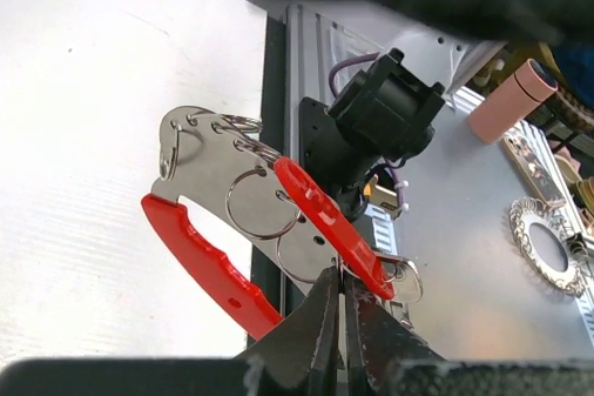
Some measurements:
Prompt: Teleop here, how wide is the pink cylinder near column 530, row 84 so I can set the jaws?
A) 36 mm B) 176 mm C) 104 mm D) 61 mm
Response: D)

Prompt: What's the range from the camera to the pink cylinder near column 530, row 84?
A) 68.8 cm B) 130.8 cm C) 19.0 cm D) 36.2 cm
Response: A)

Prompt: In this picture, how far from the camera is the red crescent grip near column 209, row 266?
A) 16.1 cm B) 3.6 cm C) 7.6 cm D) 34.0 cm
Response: A)

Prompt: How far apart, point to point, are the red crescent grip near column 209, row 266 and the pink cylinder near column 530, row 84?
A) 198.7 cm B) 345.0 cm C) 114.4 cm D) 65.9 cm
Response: D)

